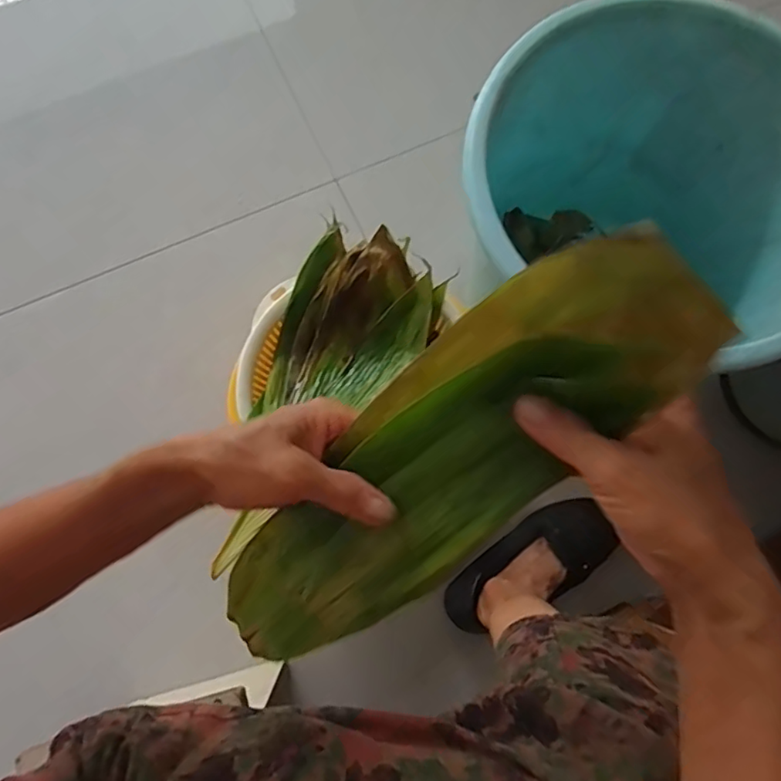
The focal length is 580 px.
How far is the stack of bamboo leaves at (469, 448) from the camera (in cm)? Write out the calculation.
Edges: (229, 618), (686, 264)
Actual size ≈ 29.9 cm
Size in the image = sqrt((686 - 229)^2 + (618 - 264)^2) = 578 px
Distance from the camera = focal length * actual size / size in the image = 580 * 29.9 / 578 = 30.0 cm
